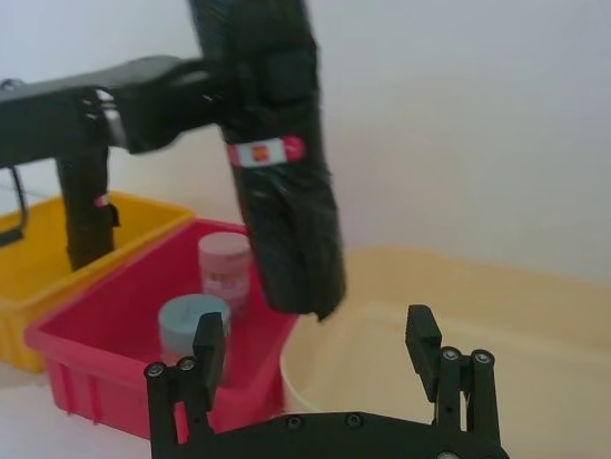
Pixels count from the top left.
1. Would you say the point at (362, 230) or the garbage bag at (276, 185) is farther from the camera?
point at (362, 230)
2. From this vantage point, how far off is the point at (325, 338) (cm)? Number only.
41.0
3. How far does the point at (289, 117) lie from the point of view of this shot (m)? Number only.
0.183
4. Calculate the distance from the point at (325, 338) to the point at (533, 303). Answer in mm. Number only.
210
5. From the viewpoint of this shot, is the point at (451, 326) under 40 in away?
Yes
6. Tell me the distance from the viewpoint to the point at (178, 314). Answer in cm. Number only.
30.8
